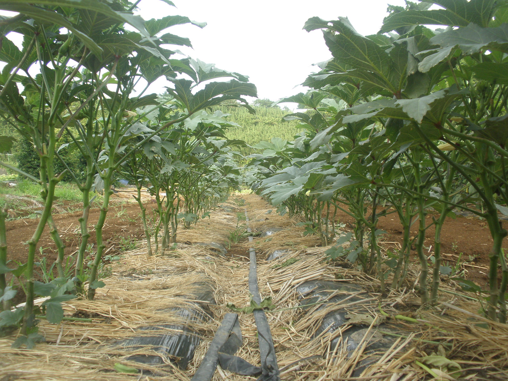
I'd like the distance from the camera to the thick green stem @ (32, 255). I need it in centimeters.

The depth is 83.3 cm.

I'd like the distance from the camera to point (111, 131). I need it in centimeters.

The depth is 112.5 cm.

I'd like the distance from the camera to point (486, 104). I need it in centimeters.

The depth is 85.4 cm.

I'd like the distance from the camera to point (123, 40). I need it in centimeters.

The depth is 88.4 cm.

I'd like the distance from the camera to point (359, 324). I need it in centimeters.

The depth is 99.9 cm.

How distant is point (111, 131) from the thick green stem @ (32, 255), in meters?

Looks like 0.473 m.

